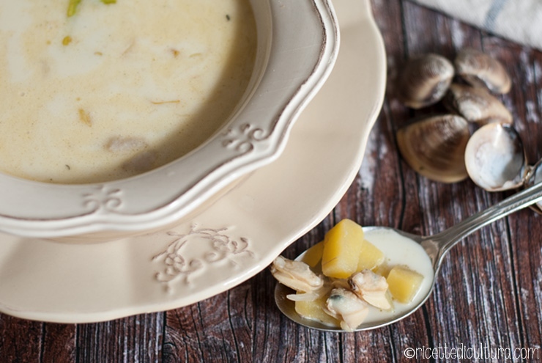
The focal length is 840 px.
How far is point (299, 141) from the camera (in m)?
0.34
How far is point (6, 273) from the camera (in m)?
0.32
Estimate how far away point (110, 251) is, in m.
0.32
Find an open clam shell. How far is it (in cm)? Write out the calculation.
Pixel: (436, 147)
Edge pixels: (399, 129), (464, 163)
Size in the image = √((464 − 399)² + (163 − 129)²) = 73 px
Actual size ≈ 3.4 cm
Depth = focal length × actual size / size in the image = 840 × 3.4 / 73 = 39.1 cm
